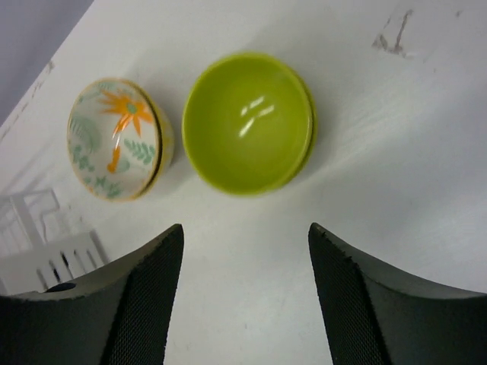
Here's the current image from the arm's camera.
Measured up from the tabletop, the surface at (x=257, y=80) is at 4.3 centimetres.
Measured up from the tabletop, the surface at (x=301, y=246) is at 0.0 centimetres.
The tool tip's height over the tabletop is 15.0 centimetres.
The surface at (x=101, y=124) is 4.0 centimetres above the tabletop.
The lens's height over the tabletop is 28.2 centimetres.
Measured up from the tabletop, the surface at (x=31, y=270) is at 9.5 centimetres.
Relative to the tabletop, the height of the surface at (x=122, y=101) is 3.8 centimetres.
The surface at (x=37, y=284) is 9.5 centimetres above the tabletop.
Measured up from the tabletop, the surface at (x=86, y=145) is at 5.3 centimetres.
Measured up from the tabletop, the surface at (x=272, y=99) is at 3.2 centimetres.
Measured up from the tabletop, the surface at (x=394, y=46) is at 0.0 centimetres.
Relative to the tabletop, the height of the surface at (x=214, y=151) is 4.6 centimetres.
